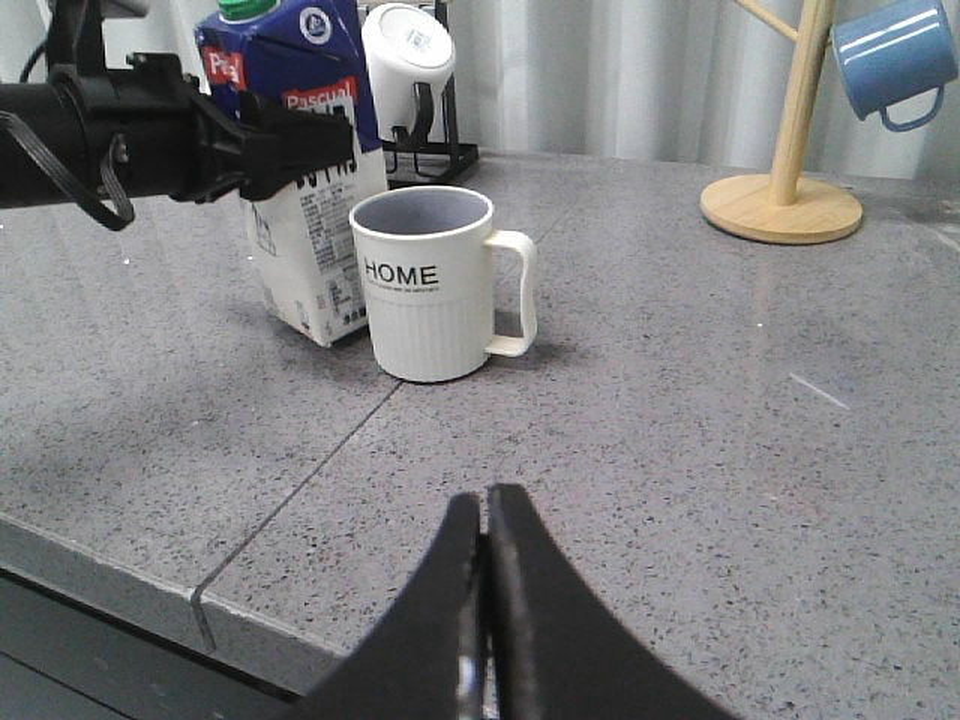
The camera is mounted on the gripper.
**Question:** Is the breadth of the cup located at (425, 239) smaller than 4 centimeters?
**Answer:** no

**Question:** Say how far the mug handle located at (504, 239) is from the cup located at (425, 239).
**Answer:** around 4.8 centimeters

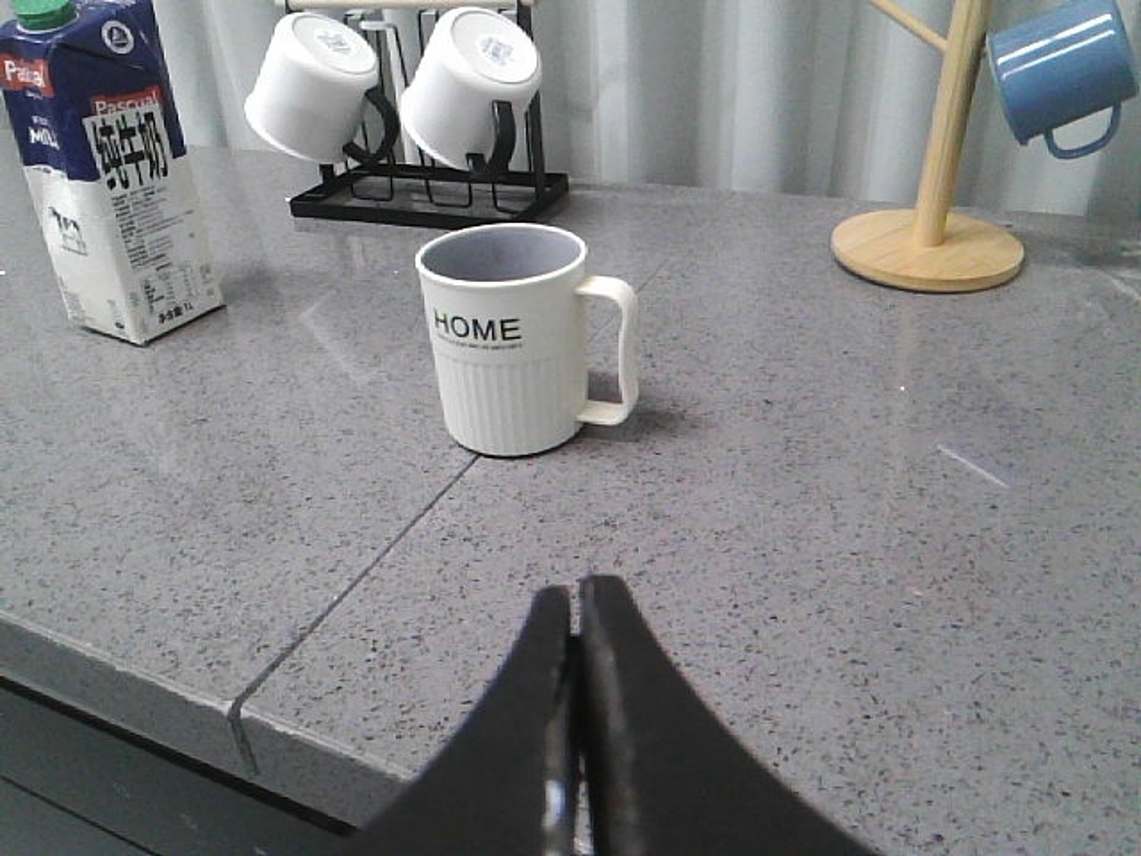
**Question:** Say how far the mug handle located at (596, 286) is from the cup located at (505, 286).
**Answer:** around 4.7 centimeters

